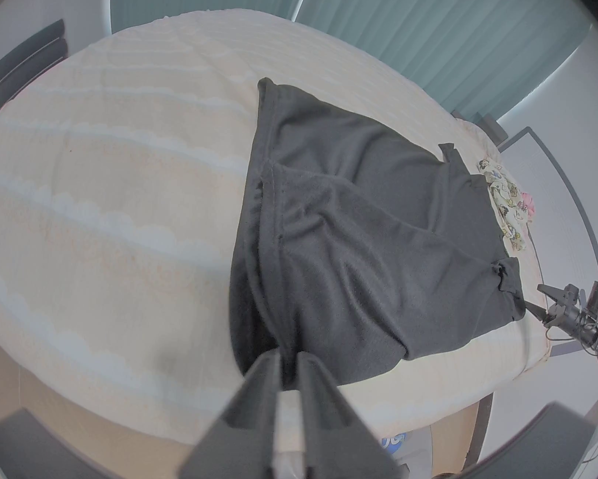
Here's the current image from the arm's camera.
In this picture, how far from the camera is point [440, 186]? A rough figure will do.
~0.25 m
Would you say point [137, 226] or point [260, 195] is farther from the camera?
Point [260, 195]
How long would a straight line from point [287, 252] to point [260, 195] be? A rough figure will do.
~0.04 m
is point [238, 297] closer than 0.05 m to the camera
Yes or no?
No
Say the depth of point [212, 376]. A rough figure will do.
~0.08 m
Guess how far point [398, 375] is from the lens. A rough figure will do.
~0.12 m
Work out how far point [398, 375] is from point [238, 297]. A rough figure will do.
~0.13 m
